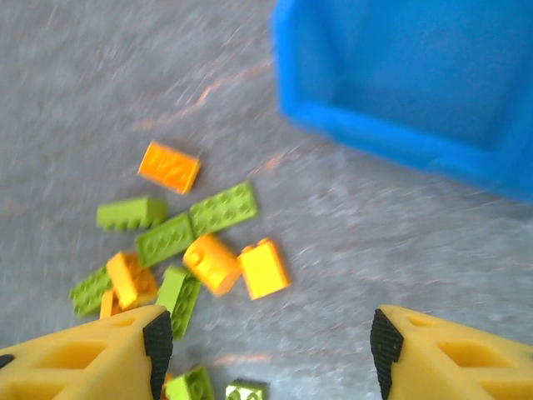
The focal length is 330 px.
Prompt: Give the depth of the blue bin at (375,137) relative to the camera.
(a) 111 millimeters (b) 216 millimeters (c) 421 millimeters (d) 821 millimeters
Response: (b)

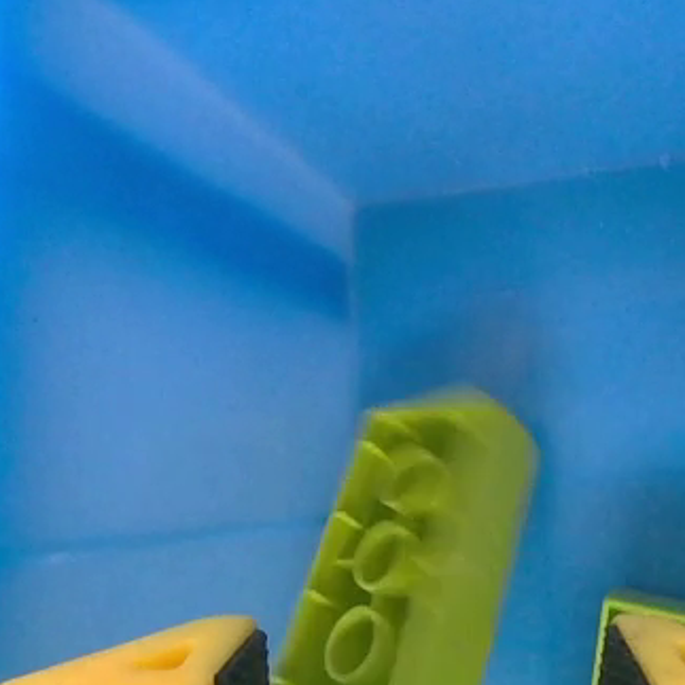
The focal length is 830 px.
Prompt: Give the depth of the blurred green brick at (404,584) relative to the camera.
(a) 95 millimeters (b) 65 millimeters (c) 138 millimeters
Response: (c)

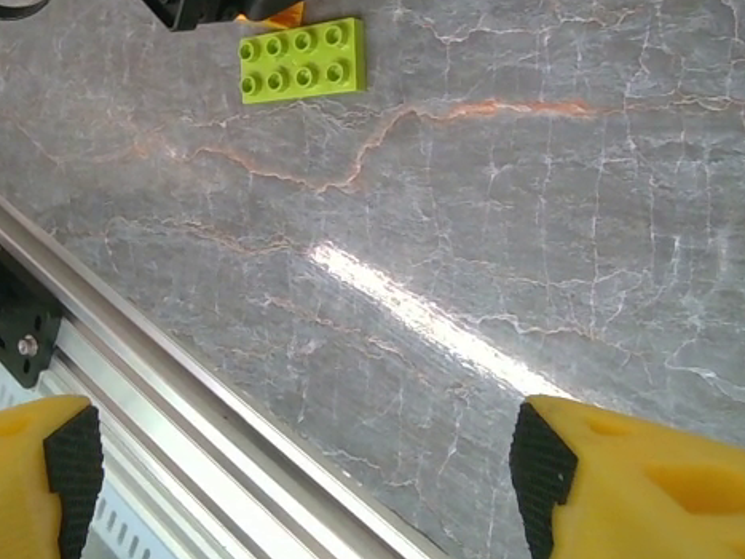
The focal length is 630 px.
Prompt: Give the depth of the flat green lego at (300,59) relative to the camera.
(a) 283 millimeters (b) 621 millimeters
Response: (a)

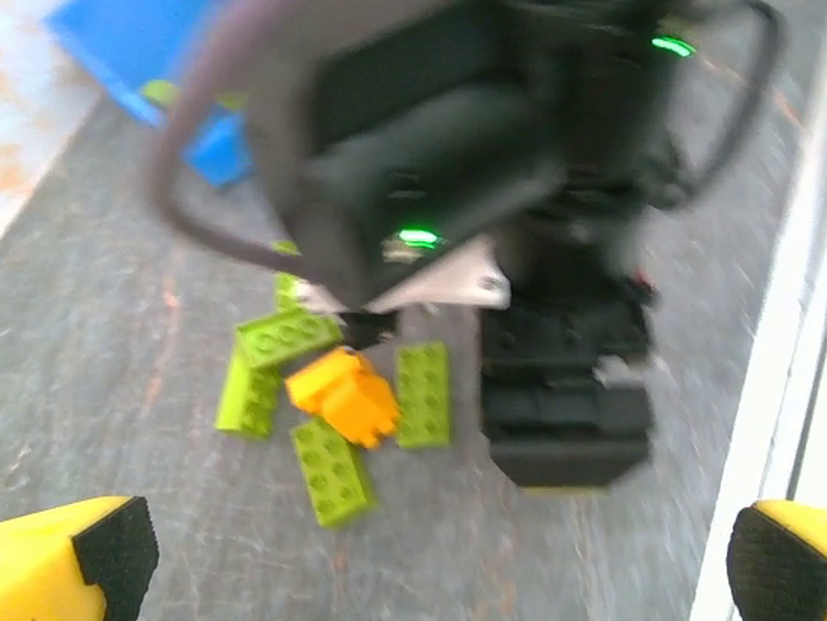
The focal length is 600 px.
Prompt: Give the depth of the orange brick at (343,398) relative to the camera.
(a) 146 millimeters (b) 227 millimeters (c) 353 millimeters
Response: (c)

